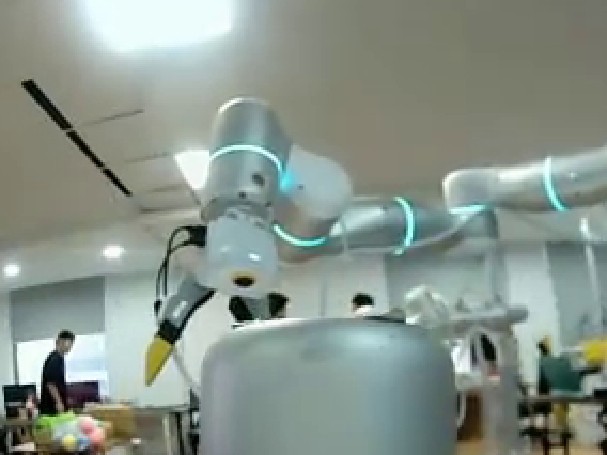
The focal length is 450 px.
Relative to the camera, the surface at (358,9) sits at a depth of 2.1 m.
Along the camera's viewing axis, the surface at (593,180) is 0.6 m out.
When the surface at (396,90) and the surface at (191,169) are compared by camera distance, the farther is the surface at (191,169).
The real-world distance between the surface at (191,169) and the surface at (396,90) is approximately 1.7 m.
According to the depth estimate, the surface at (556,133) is 3.2 m from the camera.
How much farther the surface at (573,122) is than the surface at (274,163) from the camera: 2.4 m.
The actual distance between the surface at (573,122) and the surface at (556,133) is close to 0.2 m.
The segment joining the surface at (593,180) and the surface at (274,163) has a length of 0.5 m.
